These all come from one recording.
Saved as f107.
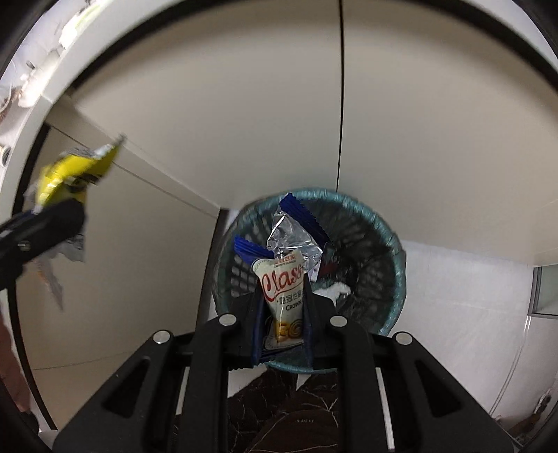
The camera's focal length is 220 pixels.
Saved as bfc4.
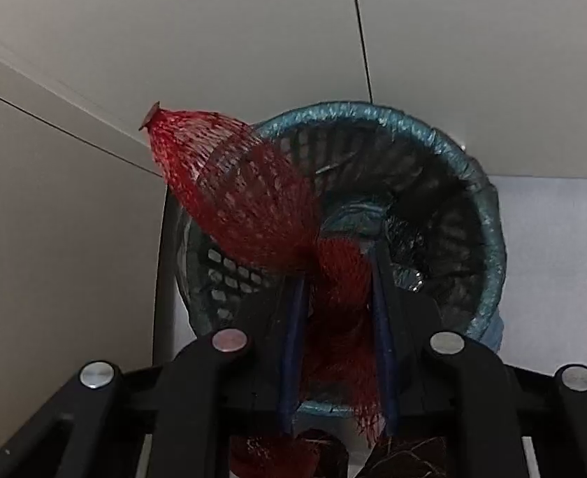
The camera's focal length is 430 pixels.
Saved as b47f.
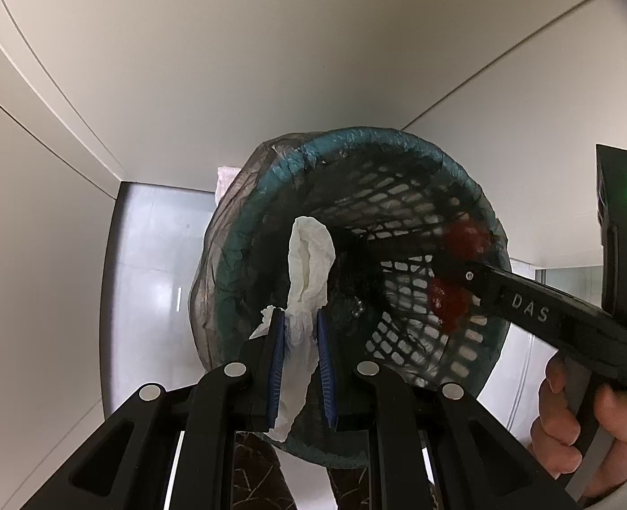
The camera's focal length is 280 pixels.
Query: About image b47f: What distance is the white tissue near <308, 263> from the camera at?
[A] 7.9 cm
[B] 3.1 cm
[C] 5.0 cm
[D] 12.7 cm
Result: D
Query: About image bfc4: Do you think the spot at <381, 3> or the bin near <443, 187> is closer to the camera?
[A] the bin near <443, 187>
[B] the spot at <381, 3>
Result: B
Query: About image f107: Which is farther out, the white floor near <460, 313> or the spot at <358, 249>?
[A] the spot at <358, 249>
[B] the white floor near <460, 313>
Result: B
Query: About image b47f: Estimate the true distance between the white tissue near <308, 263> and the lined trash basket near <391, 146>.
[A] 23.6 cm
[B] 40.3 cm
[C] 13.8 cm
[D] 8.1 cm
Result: C
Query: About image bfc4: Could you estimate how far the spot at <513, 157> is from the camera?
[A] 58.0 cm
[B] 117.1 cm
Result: A
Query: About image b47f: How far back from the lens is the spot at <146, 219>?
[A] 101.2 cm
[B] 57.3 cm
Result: B
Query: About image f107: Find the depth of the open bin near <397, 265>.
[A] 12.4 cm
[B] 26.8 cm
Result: B
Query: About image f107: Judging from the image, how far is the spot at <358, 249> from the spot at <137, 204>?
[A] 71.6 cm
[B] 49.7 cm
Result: B
